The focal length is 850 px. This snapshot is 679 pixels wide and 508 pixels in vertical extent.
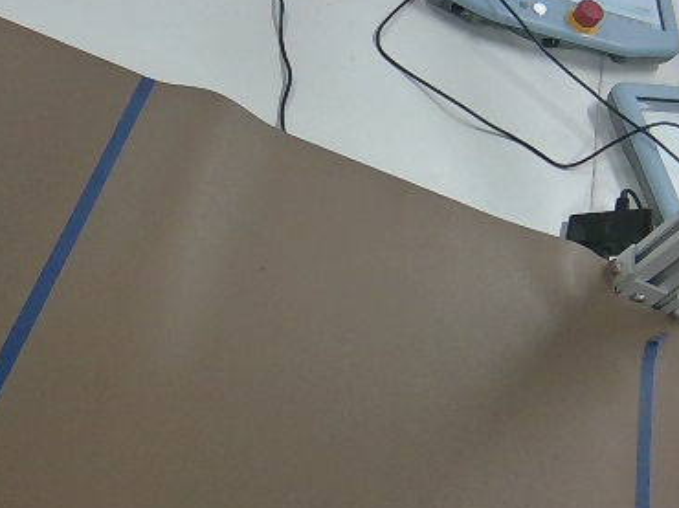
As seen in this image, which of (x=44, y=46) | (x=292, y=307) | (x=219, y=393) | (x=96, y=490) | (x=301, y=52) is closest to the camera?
(x=96, y=490)

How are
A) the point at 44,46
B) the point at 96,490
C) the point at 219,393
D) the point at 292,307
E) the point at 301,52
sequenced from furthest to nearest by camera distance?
the point at 301,52 > the point at 44,46 > the point at 292,307 > the point at 219,393 > the point at 96,490

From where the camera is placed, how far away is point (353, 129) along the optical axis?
78.1cm

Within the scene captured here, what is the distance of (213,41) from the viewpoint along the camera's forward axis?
0.78m

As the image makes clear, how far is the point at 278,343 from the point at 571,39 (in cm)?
54.4

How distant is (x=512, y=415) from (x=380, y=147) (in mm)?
312

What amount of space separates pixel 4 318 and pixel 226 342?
129 millimetres

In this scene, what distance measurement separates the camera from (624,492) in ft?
1.80

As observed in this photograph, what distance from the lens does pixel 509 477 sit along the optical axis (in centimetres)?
52.8

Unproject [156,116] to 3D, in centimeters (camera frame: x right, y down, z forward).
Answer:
(-12.5, -9.4, 57.9)

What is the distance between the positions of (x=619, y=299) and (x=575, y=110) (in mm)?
318

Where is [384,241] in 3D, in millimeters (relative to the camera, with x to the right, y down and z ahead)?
(31, -9, 588)

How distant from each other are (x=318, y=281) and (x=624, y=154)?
1.443ft

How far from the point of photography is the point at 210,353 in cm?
50.4

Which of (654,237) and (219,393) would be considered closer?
(219,393)

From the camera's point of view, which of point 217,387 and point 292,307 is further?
point 292,307

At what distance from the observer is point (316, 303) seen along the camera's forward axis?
1.791 ft

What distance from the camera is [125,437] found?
461 mm

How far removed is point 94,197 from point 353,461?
0.752ft

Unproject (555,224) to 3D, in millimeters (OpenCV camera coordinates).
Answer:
(197, -27, 799)

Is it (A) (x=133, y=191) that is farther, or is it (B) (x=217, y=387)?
(A) (x=133, y=191)

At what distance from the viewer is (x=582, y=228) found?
78.5cm

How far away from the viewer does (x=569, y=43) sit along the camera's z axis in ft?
2.99
